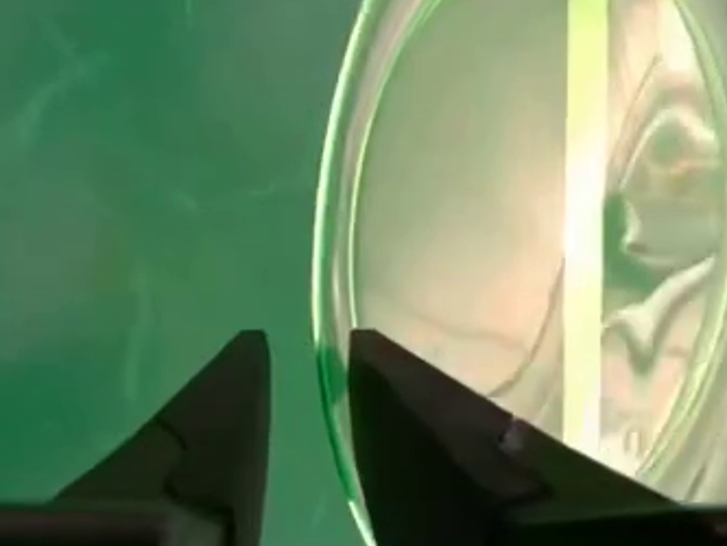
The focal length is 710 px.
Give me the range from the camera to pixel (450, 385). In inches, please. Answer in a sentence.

In this image, the depth of pixel (450, 385) is roughly 3.5 in.

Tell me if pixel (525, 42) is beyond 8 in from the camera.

yes

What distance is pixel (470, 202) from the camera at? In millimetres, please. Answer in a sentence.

The range from the camera to pixel (470, 202) is 234 mm.

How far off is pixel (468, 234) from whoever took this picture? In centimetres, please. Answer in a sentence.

The distance from the camera to pixel (468, 234) is 23.3 cm.

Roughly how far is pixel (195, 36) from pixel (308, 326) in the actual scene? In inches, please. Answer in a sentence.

The estimated distance from pixel (308, 326) to pixel (195, 36) is 3.3 in.

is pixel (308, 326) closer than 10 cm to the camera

no

